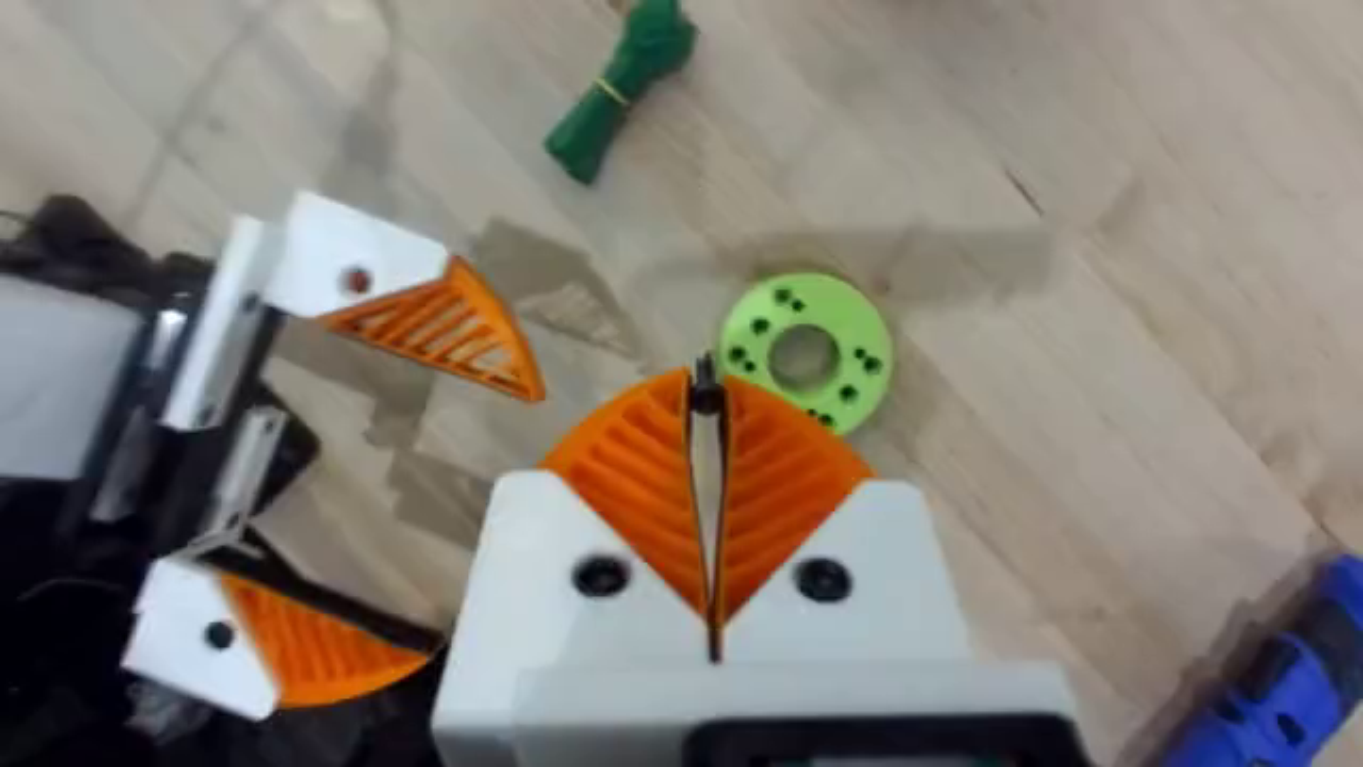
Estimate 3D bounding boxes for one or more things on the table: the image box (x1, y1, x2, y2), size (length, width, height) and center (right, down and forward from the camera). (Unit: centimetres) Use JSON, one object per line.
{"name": "lime green ring", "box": [718, 273, 894, 435], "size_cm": [8.8, 6.9, 1.9], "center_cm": [6.8, -2.1, 41.0]}

